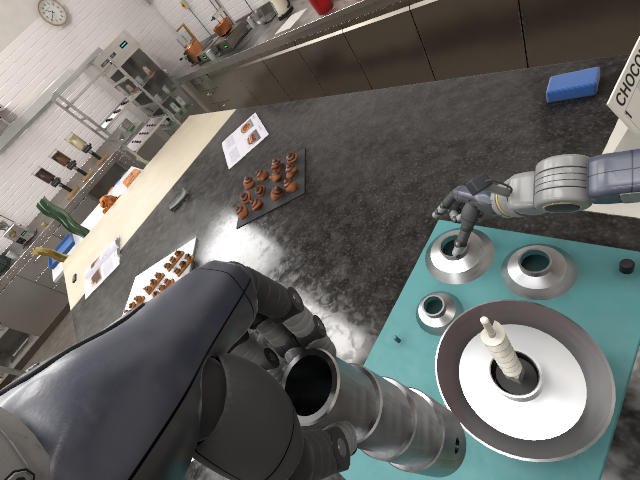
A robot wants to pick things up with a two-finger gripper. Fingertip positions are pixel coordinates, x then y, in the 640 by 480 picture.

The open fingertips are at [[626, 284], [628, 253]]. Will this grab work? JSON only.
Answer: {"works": true}

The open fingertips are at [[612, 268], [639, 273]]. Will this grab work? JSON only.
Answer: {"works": true}

